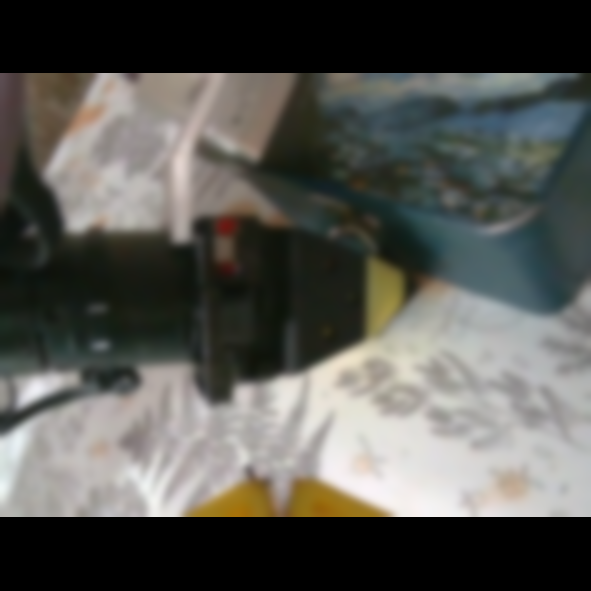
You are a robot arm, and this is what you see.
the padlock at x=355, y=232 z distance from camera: 224 mm.
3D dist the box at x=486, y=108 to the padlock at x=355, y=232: 67 mm.
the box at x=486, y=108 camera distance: 187 mm.
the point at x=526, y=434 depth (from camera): 206 mm.
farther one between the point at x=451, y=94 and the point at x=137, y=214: The point at x=137, y=214.
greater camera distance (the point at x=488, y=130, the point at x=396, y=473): The point at x=396, y=473.
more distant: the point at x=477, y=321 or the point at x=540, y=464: The point at x=477, y=321.
